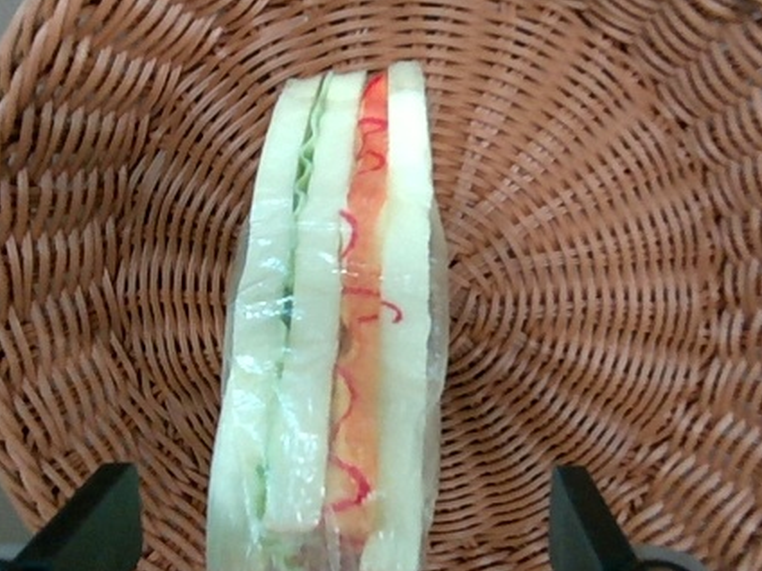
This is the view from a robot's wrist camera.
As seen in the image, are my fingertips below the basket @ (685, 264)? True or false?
true

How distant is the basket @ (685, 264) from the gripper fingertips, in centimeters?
15

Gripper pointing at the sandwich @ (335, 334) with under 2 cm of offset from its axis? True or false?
false

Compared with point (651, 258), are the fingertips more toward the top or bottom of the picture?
bottom

